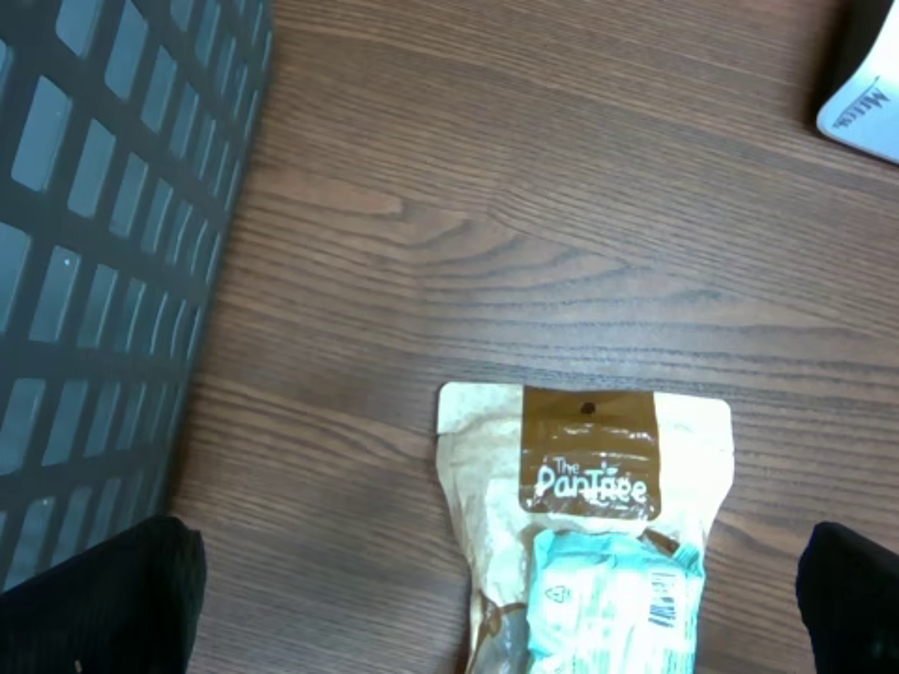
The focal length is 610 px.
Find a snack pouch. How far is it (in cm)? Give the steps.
Position in the image: (585, 476)
Endpoints: (456, 528), (708, 528)
Span in pixels = 708 − 456 = 252 px
True span ≈ 12.7 cm
Distance = focal length × true span ÷ span in pixels = 610 × 12.7 ÷ 252 = 30.7 cm
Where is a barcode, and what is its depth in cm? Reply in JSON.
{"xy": [663, 609], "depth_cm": 26.9}
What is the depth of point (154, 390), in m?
0.249
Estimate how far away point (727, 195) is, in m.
0.354
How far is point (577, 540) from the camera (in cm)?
28.5
